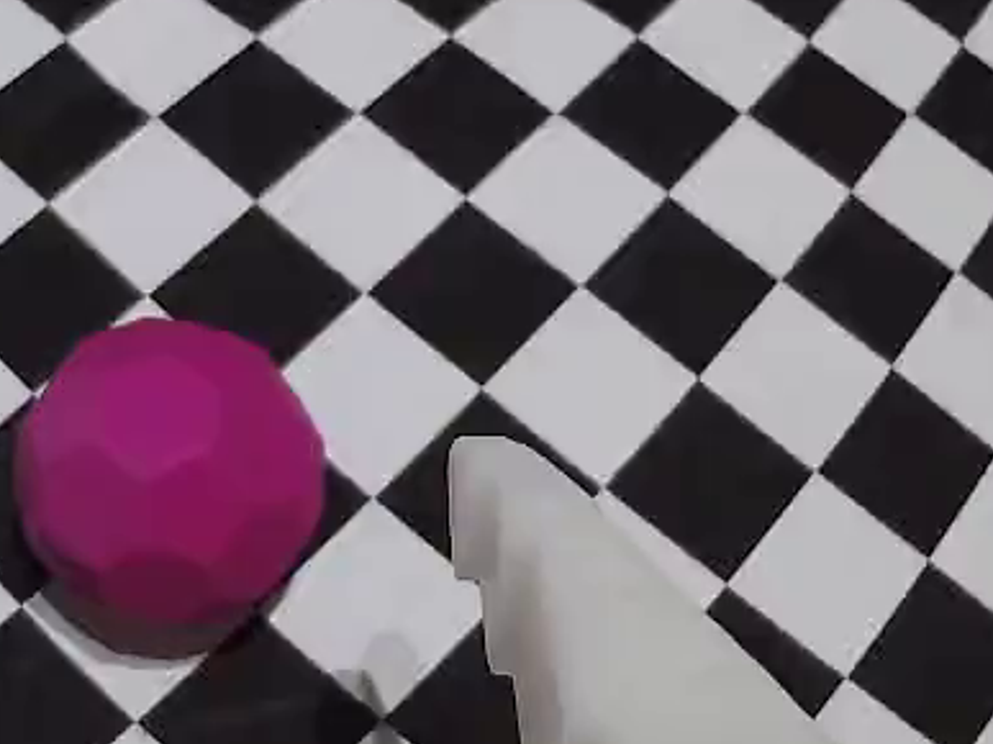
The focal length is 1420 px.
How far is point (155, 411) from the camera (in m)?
0.140
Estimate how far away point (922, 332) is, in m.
0.179
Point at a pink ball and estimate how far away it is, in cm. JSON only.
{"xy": [168, 447], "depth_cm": 13.8}
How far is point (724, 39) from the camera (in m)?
0.206
